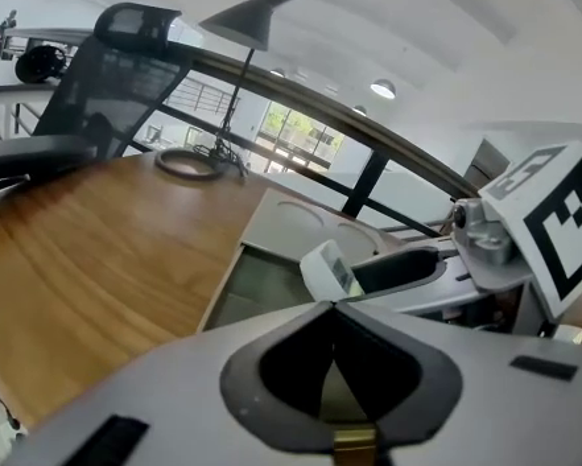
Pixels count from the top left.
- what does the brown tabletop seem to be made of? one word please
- wood
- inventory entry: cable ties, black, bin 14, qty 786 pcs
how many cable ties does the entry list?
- it lists 786 pieces.
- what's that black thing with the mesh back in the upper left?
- an office chair
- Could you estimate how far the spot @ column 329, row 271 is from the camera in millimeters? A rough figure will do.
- About 133 mm
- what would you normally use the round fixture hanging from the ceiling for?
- it's normally used to light up the room.
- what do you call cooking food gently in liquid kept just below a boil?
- simmering
